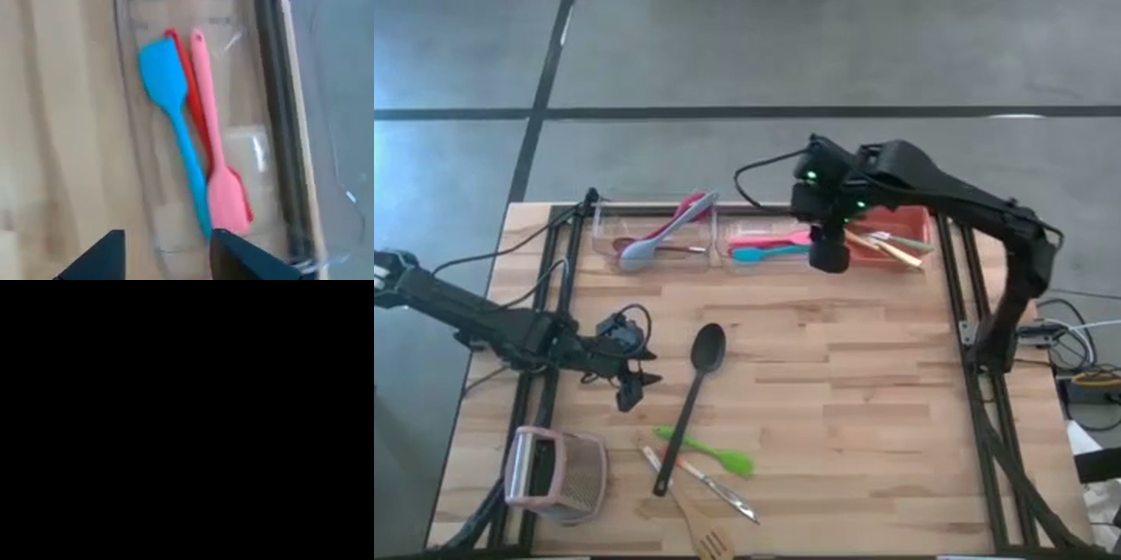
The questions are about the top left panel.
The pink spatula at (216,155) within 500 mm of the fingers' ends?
yes
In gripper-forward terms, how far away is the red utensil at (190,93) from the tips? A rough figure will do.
28 cm
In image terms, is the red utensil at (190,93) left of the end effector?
no
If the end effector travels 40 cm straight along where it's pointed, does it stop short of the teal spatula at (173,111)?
no
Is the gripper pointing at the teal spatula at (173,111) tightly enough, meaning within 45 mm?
yes
